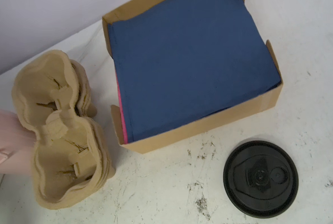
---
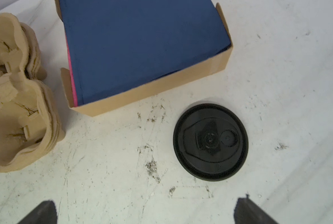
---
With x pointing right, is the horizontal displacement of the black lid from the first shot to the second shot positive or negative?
negative
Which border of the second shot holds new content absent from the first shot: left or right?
right
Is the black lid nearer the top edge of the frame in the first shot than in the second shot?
no
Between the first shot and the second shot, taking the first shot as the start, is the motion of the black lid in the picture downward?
no
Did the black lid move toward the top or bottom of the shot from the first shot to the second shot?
top
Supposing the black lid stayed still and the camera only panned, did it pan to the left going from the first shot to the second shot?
no
